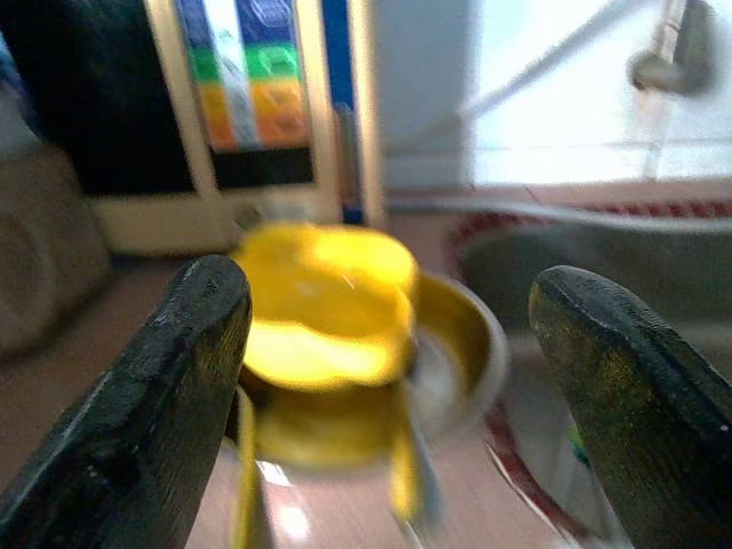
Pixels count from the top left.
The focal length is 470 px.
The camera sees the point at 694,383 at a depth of 6.3 centimeters.
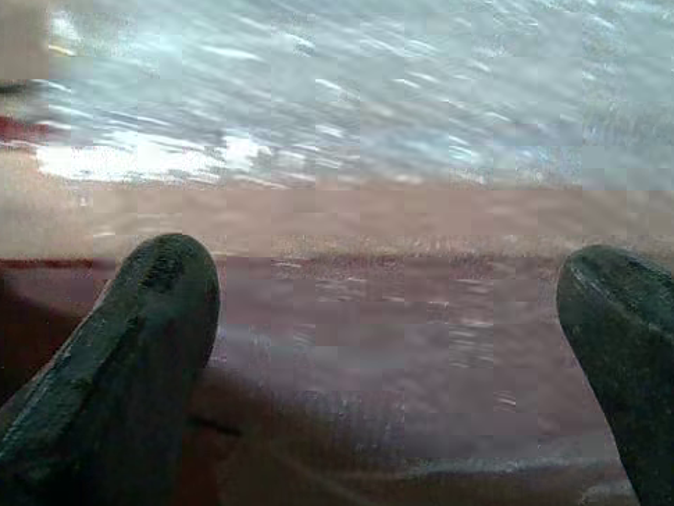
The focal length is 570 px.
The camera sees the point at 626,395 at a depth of 8.1 centimeters.
